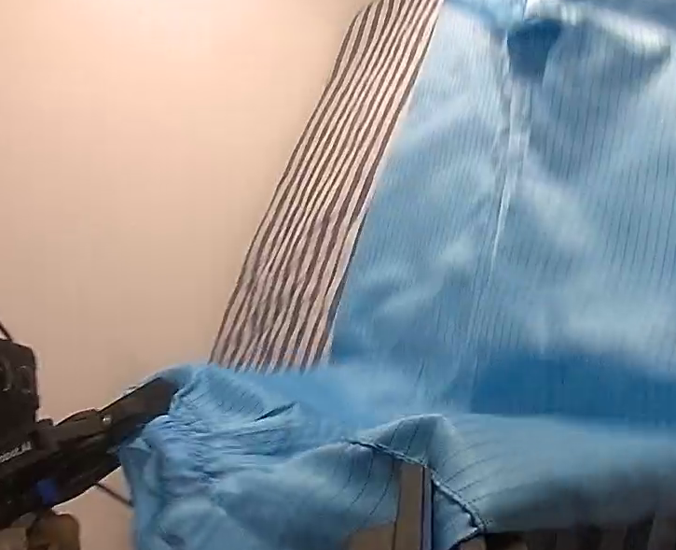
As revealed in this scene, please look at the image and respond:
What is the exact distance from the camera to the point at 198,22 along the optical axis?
27.84 inches

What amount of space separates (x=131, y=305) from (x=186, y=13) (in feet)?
1.26

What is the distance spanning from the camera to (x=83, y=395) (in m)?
0.65

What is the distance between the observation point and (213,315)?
739mm

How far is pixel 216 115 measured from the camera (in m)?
0.73

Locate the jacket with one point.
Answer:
[586, 205]

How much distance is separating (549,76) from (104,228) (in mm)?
553

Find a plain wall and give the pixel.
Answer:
(0, 54)

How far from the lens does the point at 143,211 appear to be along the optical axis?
0.69 m

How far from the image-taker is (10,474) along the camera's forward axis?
0.30m

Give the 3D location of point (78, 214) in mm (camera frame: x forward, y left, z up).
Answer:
(652, 318, 77)

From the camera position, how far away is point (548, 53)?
0.31 m

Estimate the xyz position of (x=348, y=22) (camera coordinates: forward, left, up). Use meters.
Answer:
(0.816, -0.006, 0.381)

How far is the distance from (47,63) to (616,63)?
0.64 meters

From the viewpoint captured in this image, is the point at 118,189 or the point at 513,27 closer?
the point at 513,27

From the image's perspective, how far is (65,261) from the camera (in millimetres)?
647

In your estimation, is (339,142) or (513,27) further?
(339,142)

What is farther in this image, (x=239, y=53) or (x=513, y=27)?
(x=239, y=53)

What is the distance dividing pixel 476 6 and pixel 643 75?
0.769 feet
